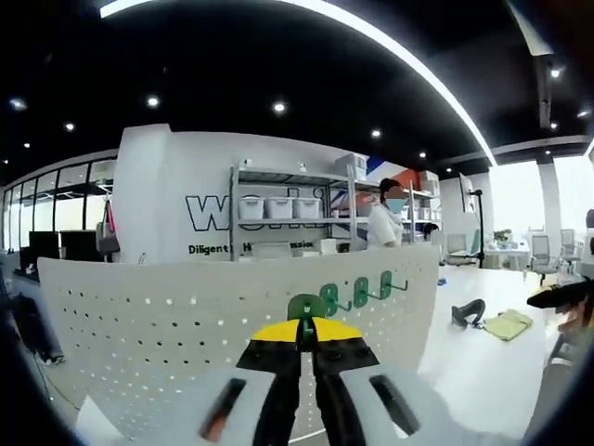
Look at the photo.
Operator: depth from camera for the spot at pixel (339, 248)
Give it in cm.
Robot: 286.9 cm
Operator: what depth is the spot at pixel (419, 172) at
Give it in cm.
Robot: 423.8 cm
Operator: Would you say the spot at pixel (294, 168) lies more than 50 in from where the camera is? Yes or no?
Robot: yes
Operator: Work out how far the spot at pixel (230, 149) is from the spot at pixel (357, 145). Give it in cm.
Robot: 236.0 cm
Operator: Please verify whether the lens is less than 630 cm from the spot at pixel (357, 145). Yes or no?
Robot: yes
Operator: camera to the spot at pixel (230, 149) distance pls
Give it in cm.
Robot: 248.2 cm
